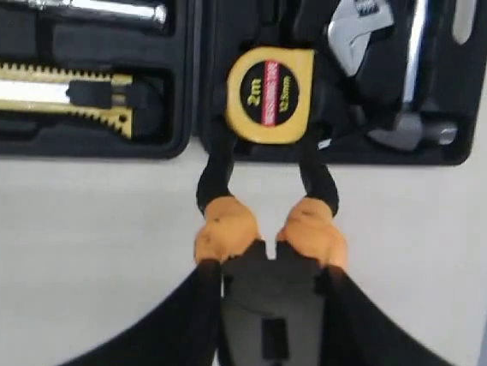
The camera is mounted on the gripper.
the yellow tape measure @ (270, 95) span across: 5.5 cm.
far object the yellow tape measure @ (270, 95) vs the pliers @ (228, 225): The yellow tape measure.
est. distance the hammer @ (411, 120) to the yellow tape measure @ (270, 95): 11.0 cm.
